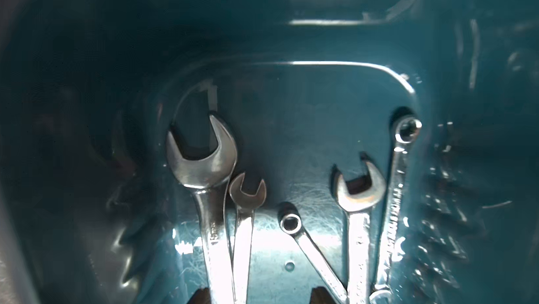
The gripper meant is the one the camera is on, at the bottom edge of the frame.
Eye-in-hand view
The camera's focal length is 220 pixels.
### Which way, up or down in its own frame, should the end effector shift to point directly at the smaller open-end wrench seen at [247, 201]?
Up

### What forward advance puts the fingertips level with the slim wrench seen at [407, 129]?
Around 4.7 cm

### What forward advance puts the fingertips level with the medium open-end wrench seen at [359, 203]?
Around 3.7 cm

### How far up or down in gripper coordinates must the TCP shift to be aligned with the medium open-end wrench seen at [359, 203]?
2.0 cm up

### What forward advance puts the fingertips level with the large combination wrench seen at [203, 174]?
Around 3.6 cm

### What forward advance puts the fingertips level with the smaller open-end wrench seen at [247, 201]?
Around 3.5 cm

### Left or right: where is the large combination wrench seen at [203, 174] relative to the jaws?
Left

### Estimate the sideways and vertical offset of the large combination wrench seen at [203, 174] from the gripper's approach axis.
2.9 cm to the left; 3.8 cm up

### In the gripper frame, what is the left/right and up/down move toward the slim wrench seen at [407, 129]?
7.5 cm to the right; 5.6 cm up

